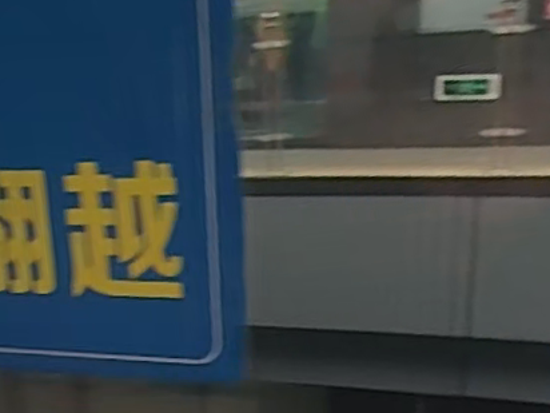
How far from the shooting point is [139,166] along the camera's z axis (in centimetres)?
33.7

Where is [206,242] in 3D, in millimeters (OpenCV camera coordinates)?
(-30, 15, 340)

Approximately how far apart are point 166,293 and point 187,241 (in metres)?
0.025

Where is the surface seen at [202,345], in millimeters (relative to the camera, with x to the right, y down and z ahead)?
(-32, 62, 347)

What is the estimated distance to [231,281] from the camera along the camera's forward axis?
339 mm

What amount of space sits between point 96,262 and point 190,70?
0.096 m

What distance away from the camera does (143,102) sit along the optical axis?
33.1cm

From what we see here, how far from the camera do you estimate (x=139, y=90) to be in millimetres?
331

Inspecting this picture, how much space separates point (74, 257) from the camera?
1.155 feet

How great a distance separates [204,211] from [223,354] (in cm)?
6.4

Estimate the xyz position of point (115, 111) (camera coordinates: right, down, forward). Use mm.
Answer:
(-68, -40, 334)

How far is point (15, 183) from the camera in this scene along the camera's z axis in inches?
13.81

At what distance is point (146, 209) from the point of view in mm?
341

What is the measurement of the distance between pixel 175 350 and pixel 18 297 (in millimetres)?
83

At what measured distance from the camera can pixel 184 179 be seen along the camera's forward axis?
13.18 inches

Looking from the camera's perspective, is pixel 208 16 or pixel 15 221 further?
pixel 15 221

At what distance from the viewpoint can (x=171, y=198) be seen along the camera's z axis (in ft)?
1.111

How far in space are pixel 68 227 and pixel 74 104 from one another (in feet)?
0.181

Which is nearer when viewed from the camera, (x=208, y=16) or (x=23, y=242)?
(x=208, y=16)

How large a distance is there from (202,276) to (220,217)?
0.028m
